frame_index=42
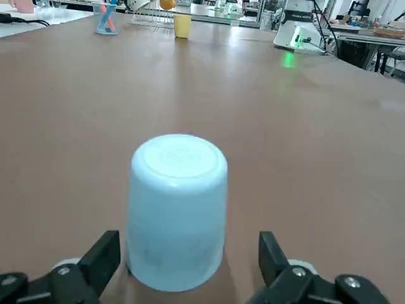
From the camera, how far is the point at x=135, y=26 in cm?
Roughly 115 cm

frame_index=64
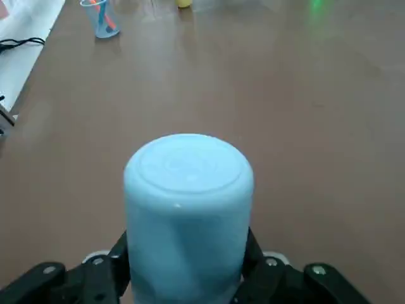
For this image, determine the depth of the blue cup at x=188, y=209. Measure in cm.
Roughly 9 cm

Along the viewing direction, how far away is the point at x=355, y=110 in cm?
Roughly 46 cm

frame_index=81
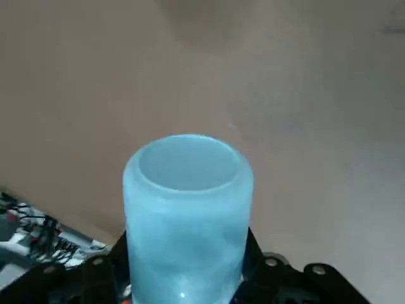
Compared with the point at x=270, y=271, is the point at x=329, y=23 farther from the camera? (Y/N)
Y

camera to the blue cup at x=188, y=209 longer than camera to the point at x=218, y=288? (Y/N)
N

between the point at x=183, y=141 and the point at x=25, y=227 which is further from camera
The point at x=25, y=227

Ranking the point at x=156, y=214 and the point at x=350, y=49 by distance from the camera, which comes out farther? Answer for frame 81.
The point at x=350, y=49

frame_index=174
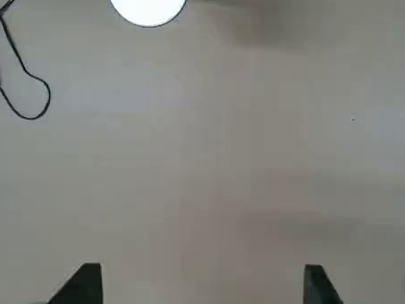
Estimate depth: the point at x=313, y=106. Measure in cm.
Roughly 62 cm

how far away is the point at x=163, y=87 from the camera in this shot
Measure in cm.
Roughly 63 cm

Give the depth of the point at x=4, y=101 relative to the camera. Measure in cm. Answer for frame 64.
Roughly 61 cm

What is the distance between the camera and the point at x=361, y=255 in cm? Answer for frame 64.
Roughly 31 cm

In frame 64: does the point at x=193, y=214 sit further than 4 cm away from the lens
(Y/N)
Y

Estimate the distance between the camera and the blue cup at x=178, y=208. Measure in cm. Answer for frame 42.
Roughly 13 cm

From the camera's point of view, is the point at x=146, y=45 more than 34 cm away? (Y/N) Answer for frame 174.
Y

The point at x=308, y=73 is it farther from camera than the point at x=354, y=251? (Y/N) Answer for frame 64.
Y

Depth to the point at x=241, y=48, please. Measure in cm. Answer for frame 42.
Roughly 93 cm

